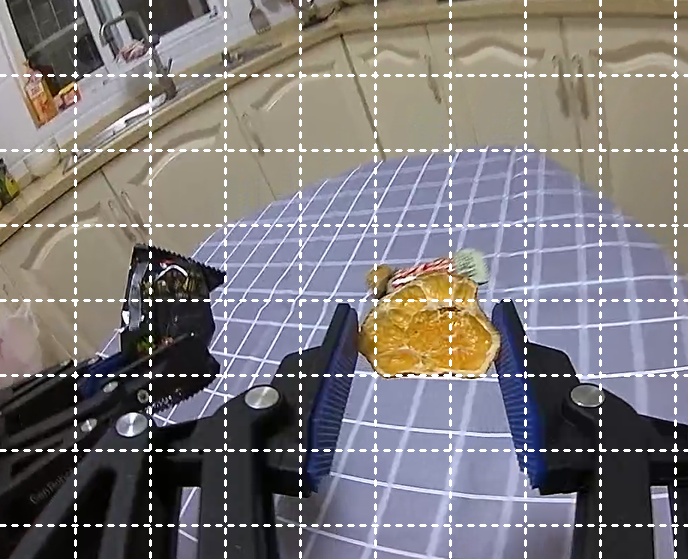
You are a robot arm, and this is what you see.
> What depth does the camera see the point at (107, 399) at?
Approximately 145 millimeters.
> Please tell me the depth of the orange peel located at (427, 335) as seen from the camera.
Approximately 119 millimeters.
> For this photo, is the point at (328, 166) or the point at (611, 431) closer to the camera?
The point at (611, 431).
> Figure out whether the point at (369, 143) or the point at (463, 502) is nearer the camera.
The point at (463, 502).
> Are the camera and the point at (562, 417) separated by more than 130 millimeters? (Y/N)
N.
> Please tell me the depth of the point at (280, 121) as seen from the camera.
Approximately 1308 millimeters.
